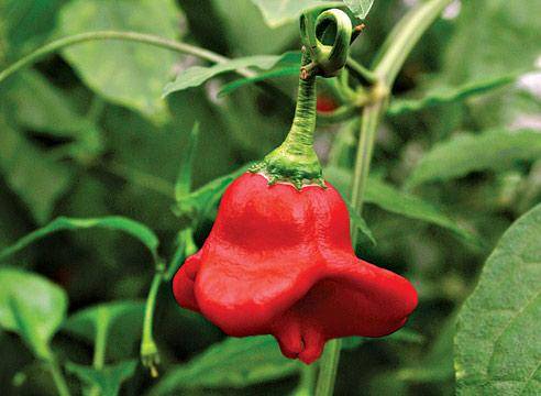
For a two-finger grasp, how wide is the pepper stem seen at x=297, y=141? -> 0.7 centimetres
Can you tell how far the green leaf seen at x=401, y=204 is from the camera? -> 39.0 centimetres
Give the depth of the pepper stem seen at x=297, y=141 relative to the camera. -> 31.1 centimetres
